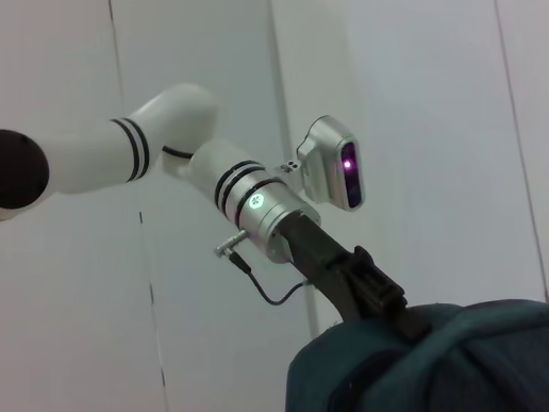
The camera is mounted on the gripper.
The point at (100,371) is at a depth of 1.40 metres.
The distance from the camera to the point at (271,64) comes out to 1.44 metres.
When the point at (126,113) and the point at (468,18) are compared by camera distance, the farther is the point at (126,113).
The distance between the lens and the point at (448,53) is 0.82 metres.
From where the picture was taken, the point at (140,34) is about 1.42 metres away.
